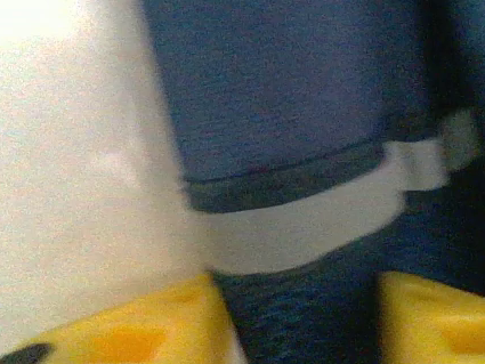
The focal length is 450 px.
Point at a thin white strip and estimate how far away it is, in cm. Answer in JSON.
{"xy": [276, 239], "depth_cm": 7.7}
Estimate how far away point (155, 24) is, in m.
0.073
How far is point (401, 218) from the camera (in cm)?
9.5
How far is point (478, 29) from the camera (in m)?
0.090
